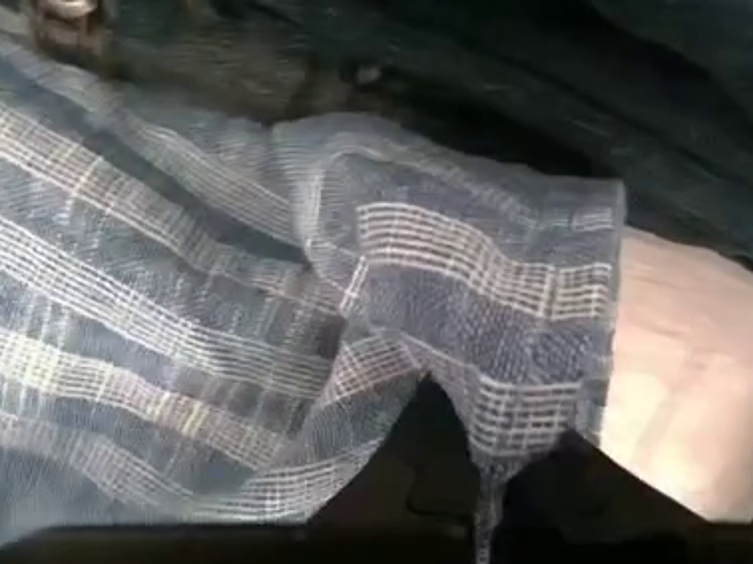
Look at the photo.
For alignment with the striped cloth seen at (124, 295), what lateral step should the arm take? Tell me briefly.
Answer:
For the striped cloth: 6.1 cm to the left.
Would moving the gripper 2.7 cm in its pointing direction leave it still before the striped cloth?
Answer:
No.
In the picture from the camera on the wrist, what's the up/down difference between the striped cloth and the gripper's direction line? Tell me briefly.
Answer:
Moving 1.2 cm up aligns it.
